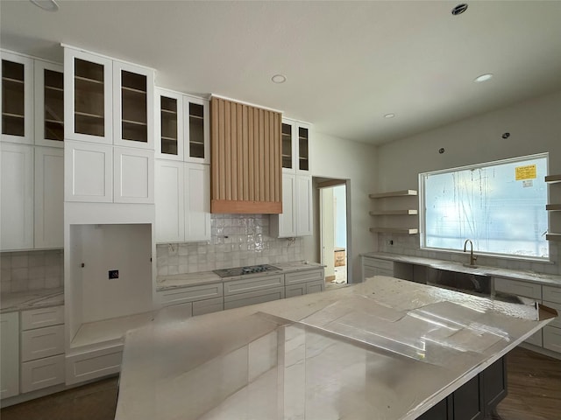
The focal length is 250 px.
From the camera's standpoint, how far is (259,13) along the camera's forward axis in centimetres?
172

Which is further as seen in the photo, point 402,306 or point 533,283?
point 533,283

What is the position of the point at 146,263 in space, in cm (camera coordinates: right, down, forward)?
(-146, 59, 276)

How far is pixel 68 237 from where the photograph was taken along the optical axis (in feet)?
6.82

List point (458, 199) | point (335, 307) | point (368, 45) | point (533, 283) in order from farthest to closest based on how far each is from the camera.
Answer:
point (458, 199) → point (533, 283) → point (368, 45) → point (335, 307)

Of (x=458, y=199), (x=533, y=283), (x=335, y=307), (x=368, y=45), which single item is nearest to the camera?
(x=335, y=307)

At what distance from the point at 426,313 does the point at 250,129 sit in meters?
2.61

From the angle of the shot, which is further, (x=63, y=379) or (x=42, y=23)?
(x=63, y=379)

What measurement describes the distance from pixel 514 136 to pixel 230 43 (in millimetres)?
3535

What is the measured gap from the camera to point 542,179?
2998mm

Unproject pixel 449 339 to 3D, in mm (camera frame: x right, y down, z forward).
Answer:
(848, 654, 1270)

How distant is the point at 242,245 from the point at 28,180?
7.23 feet

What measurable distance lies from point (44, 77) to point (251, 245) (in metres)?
2.68

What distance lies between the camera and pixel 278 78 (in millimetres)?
2529

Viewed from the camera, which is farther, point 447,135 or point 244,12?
point 447,135

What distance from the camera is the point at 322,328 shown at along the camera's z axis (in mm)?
1389

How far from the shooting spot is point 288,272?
3.22m

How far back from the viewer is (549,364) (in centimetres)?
250

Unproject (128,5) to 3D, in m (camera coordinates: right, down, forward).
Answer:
(-0.99, -1.33, 1.64)

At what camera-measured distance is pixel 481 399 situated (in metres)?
1.49

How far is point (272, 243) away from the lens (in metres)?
3.71

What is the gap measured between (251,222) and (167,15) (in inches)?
94.5

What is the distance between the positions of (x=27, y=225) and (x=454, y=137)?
5096 mm
